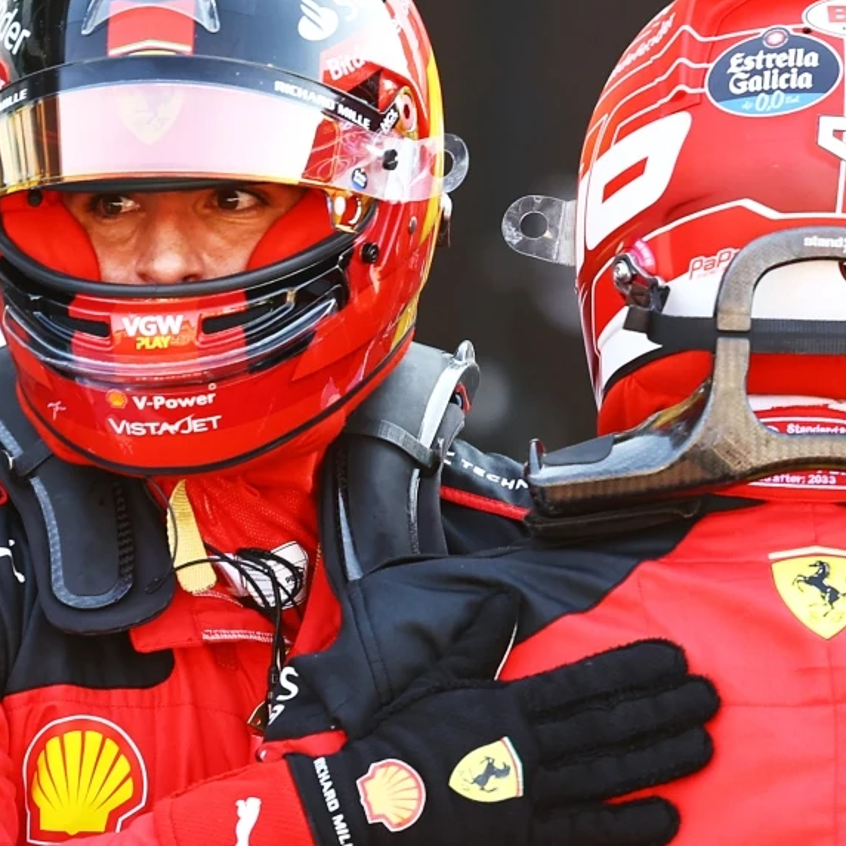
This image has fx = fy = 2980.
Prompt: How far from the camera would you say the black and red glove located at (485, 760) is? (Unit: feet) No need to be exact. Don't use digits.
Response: four feet

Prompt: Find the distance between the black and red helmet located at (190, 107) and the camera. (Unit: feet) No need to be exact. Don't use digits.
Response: five feet

